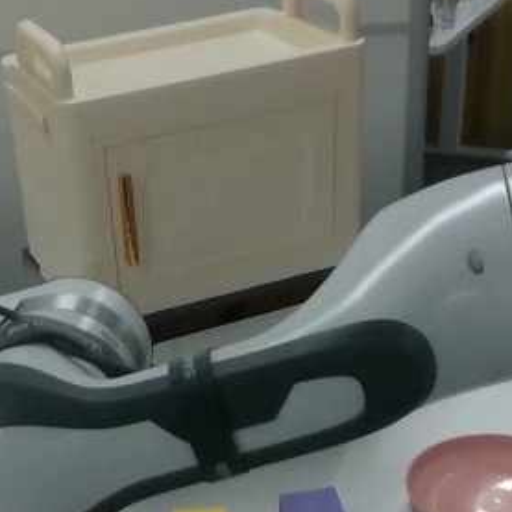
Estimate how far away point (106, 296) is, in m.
0.658
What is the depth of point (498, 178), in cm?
56.7
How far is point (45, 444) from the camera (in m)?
0.554
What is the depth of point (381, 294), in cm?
54.4
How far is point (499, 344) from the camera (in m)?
0.556
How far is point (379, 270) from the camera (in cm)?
55.3
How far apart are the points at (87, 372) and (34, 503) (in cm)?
7.4
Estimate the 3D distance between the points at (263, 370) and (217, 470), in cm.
6.0
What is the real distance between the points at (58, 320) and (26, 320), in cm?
1.8
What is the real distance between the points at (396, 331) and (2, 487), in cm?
20.7
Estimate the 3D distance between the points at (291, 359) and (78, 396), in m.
0.105
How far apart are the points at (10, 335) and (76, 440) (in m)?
0.091
